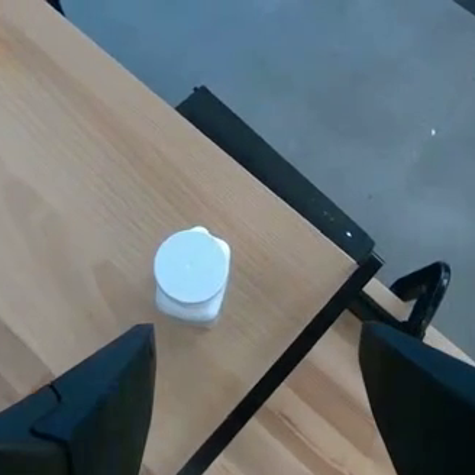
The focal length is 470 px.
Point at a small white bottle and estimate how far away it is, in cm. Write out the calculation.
Pixel: (193, 254)
Opposite edges: (179, 319), (201, 225)
Size in pixels = √((201 − 179)² + (319 − 225)²) = 97 px
Physical size ≈ 5.3 cm
Distance = focal length × physical size ÷ size in pixels = 470 × 5.3 ÷ 97 = 25.7 cm
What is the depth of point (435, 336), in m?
0.46
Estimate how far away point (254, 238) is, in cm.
33.1
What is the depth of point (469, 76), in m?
1.49
